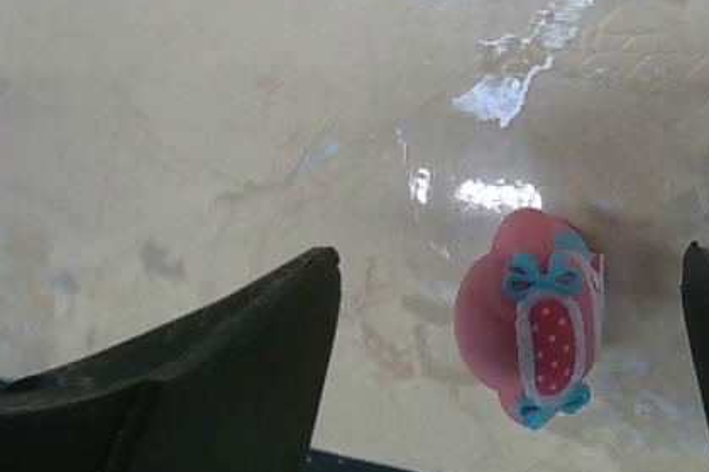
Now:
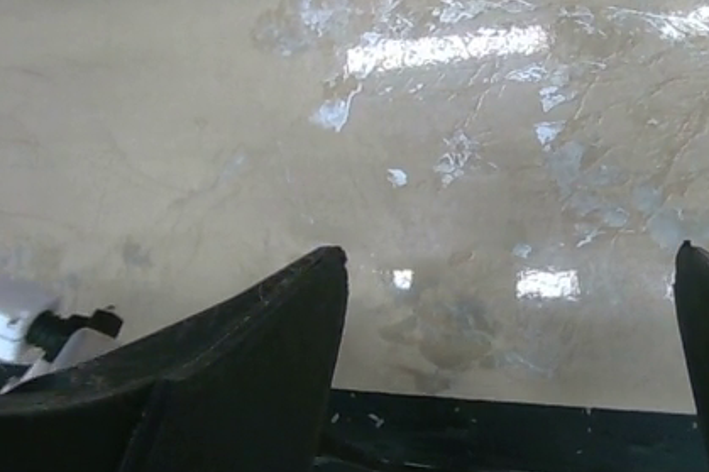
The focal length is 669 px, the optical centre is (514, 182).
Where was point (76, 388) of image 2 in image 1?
on the gripper
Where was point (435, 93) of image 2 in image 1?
[686, 88]
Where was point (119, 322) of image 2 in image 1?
moved
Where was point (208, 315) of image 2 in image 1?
on the gripper
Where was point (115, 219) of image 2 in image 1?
[130, 207]
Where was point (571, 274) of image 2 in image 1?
out of view
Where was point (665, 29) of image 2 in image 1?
out of view
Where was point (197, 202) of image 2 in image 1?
[258, 201]
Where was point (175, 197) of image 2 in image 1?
[223, 189]
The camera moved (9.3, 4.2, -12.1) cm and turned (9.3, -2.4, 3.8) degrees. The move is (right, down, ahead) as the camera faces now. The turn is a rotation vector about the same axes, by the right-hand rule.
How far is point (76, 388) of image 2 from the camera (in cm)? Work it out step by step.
Same point in image 1: it moves with the camera, so can't triangulate
Depth by eye ~ 7.2 cm
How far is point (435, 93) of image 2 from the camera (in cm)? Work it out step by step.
Same point in image 1: (686, 88)
Lens distortion: small
Without the rotation = (686, 88) rotated by (-9.3, 2.4, -3.8) degrees = (711, 185)
Shift in x = 711 - 435 = 276 px
Pixels from centre = 711 - 514 = 197 px
Depth = (focal length * move right - pixels from centre * move ahead) / shift = (669 * 9.3 - 197 * (-12.1)) / 276 = (6221.7 - (-2383.7)) / 276 = 8605.4 / 276 = 31.2 cm
